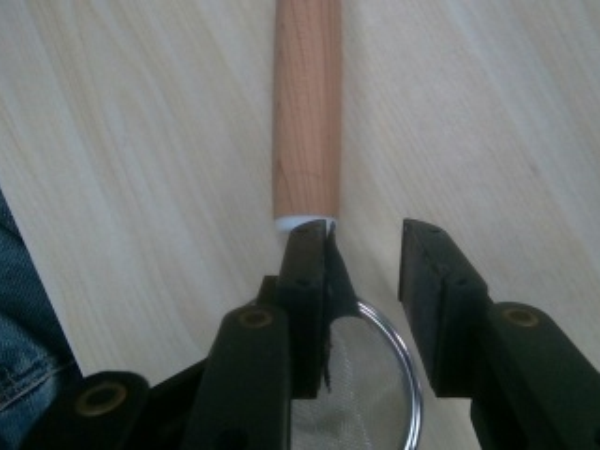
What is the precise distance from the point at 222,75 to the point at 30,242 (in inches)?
4.11

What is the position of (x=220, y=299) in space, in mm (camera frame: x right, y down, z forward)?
(-30, 28, 158)

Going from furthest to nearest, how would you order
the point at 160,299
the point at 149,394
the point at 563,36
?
the point at 160,299, the point at 563,36, the point at 149,394

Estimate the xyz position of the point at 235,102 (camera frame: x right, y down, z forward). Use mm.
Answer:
(-24, -46, 153)

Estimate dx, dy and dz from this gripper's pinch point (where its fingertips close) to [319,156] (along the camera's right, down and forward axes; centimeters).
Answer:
(-1.0, -3.2, 2.7)

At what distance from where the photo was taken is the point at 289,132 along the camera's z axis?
140 mm

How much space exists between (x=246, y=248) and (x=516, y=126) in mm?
105

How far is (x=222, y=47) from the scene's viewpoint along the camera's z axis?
15.3 cm

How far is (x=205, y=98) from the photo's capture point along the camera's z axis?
15.5cm

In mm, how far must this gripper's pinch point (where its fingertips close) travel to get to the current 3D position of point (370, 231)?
35

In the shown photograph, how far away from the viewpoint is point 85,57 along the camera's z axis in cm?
16.5

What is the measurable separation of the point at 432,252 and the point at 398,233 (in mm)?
58

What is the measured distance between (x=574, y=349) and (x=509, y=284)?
0.265 feet

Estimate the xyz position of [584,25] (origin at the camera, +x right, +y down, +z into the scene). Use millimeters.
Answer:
(94, -66, 128)

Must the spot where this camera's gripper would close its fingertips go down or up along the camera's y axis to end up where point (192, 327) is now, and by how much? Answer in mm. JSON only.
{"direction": "down", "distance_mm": 31}

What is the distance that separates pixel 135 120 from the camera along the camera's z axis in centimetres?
16.2

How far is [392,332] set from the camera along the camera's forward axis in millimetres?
136

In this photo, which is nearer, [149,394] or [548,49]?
[149,394]

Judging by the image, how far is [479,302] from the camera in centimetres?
7.3

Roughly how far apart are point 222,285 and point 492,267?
98 millimetres

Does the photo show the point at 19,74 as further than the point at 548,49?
Yes

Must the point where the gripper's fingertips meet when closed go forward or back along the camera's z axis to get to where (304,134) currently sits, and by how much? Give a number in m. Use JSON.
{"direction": "forward", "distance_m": 0.028}

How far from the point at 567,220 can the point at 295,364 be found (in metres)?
0.109

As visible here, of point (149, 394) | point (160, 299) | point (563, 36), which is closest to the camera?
point (149, 394)

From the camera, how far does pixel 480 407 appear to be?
72 mm

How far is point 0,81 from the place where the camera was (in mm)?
173

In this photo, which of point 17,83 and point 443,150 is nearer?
point 443,150
